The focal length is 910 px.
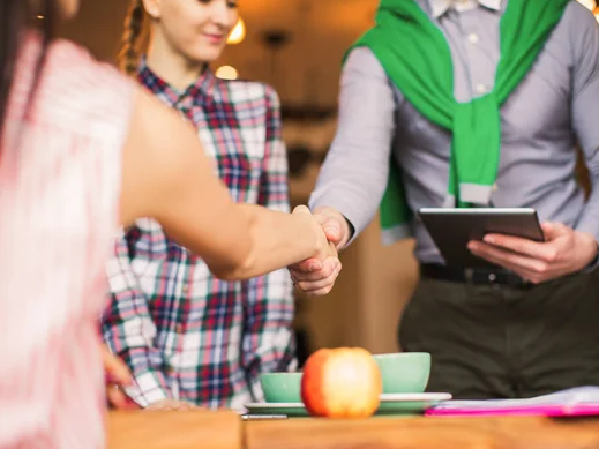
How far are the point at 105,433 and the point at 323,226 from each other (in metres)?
0.86

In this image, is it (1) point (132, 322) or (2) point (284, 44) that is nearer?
(1) point (132, 322)

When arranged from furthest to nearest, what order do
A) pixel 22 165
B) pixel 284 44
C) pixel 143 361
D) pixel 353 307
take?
pixel 353 307 > pixel 284 44 > pixel 143 361 > pixel 22 165

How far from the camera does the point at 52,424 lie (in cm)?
70

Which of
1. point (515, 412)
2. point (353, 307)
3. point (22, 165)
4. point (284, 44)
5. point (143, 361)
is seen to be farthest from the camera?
point (353, 307)

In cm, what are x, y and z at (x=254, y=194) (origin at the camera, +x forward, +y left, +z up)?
(190, 9, 6)

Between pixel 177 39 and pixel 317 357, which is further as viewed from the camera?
pixel 177 39

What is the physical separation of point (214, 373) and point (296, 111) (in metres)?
5.93

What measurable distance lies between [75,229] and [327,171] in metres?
1.17

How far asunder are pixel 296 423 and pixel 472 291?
3.37 feet

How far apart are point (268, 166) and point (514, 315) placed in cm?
60

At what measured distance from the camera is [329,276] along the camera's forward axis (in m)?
1.44

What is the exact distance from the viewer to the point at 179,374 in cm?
179

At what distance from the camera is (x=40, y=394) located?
0.69 meters

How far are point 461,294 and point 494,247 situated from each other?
20 cm

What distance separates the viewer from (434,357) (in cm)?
187

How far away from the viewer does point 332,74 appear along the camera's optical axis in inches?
316

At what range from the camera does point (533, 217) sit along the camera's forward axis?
5.01 ft

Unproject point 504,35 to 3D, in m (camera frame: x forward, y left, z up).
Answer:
(1.89, -0.43, 0.40)

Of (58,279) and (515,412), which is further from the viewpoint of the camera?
(515,412)

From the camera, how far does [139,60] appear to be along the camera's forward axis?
203 cm

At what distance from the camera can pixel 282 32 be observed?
693 centimetres

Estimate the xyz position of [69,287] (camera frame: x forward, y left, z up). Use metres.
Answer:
(0.70, 0.18, -0.05)
